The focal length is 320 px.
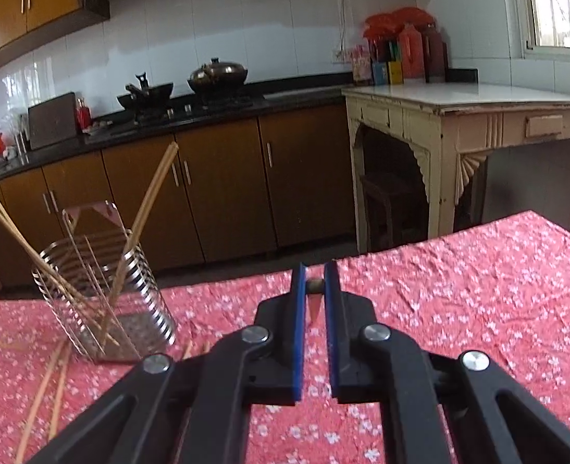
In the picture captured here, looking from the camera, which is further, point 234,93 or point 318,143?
point 234,93

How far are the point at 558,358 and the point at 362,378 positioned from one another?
304 millimetres

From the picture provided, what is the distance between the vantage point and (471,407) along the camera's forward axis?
5.4 centimetres

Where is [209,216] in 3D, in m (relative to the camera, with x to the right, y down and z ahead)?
(-0.344, -0.067, 1.437)

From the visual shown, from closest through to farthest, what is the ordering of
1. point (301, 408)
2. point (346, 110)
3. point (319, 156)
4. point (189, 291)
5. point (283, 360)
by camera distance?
point (283, 360) → point (301, 408) → point (189, 291) → point (346, 110) → point (319, 156)

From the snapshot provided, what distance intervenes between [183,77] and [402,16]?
4.330 feet

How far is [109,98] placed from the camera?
1.586 m

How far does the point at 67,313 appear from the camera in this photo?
38.9 centimetres

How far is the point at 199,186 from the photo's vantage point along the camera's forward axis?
1363 mm

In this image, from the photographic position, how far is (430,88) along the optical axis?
95.3 centimetres

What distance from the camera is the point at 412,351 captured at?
7.2 cm

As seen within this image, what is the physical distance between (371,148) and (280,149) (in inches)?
15.68

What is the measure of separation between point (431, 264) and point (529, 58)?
127.3 centimetres

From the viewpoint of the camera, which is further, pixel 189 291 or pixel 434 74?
pixel 434 74

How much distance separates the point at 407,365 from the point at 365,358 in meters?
0.012

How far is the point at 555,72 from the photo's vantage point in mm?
794

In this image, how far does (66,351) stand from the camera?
1.062ft

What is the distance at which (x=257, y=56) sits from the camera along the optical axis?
1.622m

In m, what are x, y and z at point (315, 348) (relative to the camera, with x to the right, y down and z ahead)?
(0.029, 0.121, 0.315)

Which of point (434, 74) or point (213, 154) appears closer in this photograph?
point (213, 154)

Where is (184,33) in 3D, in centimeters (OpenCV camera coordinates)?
(-60.2, -109.5, 149.8)

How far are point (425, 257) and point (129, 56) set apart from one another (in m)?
1.865

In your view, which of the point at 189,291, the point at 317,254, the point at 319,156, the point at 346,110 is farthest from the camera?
the point at 317,254
